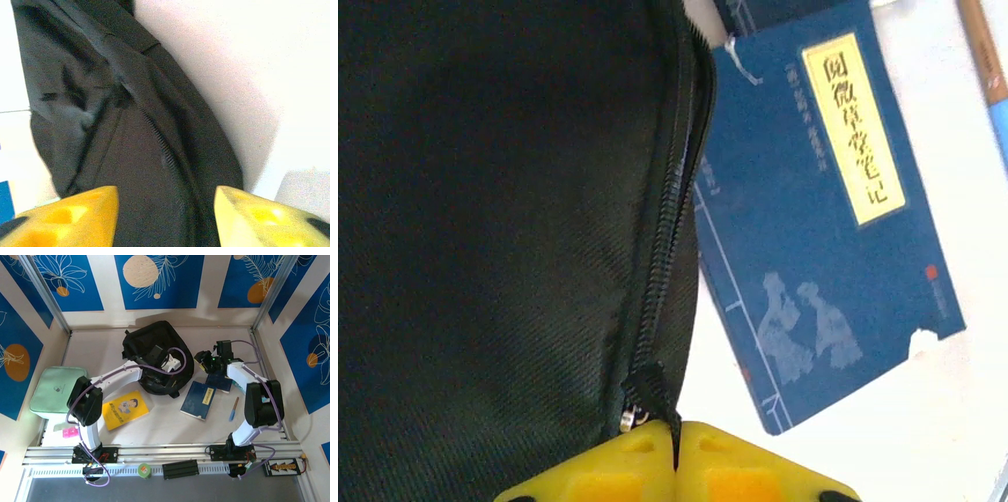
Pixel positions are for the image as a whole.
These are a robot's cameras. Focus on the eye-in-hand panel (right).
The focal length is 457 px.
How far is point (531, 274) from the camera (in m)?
0.160
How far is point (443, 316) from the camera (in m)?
0.152
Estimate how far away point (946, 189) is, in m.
0.281
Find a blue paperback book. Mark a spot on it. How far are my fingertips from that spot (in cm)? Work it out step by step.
Where the fingertips would meet: at (678, 446), depth ~ 9.4 cm
Blue paperback book: at (821, 232), depth ~ 22.9 cm
Forward = object depth - fingertip depth = 22.9 - 9.4 = 13.5 cm
Right of the fingertips ~ 7.4 cm
Down from the fingertips ~ -5.8 cm
Distance = sqrt(forward**2 + right**2 + down**2) = sqrt(13.5**2 + 7.4**2 + (-5.8)**2) = 16.5 cm
